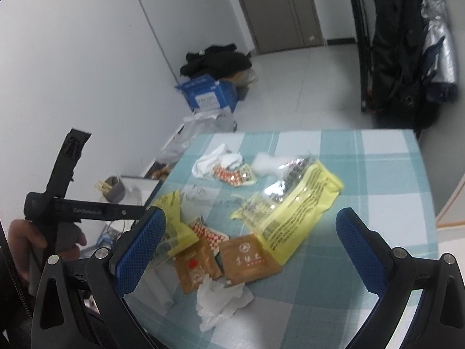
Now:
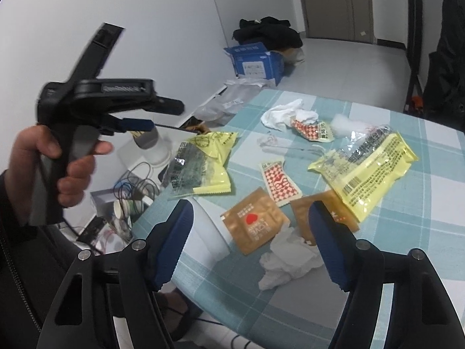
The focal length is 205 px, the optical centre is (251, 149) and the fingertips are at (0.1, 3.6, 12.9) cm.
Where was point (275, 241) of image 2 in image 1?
[199, 292]
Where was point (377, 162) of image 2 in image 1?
[298, 199]
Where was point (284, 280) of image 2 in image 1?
[217, 321]
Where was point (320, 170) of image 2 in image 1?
[241, 218]
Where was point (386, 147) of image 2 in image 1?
[307, 180]
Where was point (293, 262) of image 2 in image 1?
[214, 308]
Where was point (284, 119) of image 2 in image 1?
[209, 169]
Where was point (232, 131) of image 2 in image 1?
[170, 187]
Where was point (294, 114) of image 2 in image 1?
[218, 162]
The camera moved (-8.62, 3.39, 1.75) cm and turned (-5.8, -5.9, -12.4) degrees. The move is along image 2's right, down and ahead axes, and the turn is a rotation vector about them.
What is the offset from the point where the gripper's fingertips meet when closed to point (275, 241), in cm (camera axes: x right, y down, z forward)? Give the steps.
Same point in image 1: (199, 292)
Lens distortion: too large to triangulate
Depth ≈ 17.8 cm
Right of the camera ≈ 2.2 cm
Down from the camera ≈ 8.6 cm
Offset = (right, down, depth) - fingertips = (2.2, 8.6, 17.8) - (0.1, 3.6, 12.9) = (2.1, 5.0, 4.9) cm
Between the fingers? no
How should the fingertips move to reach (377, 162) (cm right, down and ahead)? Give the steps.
Same point in image 1: (298, 199)
Lens distortion: too large to triangulate
Depth ≈ 22.0 cm
Right of the camera ≈ 15.6 cm
Down from the camera ≈ 1.5 cm
Offset = (right, down, depth) - fingertips = (15.6, 1.5, 22.0) - (0.1, 3.6, 12.9) = (15.5, -2.1, 9.1) cm
Between the fingers? no
